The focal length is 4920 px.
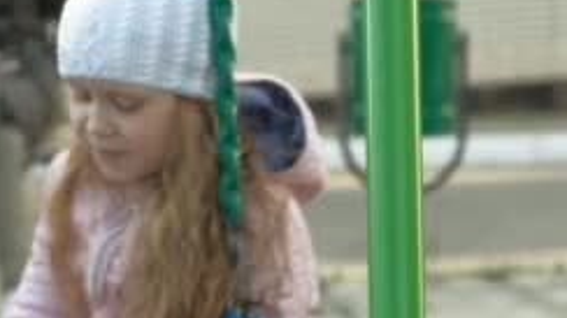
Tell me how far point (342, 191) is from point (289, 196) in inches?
566

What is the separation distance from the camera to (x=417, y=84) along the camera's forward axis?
5.71 m

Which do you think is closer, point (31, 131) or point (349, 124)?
point (31, 131)

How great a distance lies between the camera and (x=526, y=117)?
3196cm

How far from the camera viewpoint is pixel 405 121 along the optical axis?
5.70 metres

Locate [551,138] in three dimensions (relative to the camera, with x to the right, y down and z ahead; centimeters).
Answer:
(145, -11, 2675)

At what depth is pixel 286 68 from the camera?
3495 cm

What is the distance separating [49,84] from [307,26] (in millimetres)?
21465

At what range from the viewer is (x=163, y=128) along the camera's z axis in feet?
19.7

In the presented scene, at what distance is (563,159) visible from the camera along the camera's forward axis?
76.9ft

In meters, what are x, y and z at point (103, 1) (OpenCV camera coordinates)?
(-0.22, -0.19, 6.03)

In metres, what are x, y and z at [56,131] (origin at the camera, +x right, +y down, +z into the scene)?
(-0.64, -0.08, 13.82)

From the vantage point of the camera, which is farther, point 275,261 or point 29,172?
point 29,172

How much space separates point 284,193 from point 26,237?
25.4ft

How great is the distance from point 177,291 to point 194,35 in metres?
0.34

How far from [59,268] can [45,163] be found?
775 centimetres

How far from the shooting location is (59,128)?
13.8 metres

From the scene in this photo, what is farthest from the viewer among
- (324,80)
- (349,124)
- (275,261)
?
(324,80)

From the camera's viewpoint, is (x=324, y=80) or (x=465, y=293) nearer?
(x=465, y=293)

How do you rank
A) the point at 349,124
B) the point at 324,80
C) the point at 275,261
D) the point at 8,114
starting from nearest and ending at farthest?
the point at 275,261 → the point at 8,114 → the point at 349,124 → the point at 324,80

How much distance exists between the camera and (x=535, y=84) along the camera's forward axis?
35.0 meters

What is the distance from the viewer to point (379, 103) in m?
5.72

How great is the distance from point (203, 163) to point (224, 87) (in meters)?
0.31
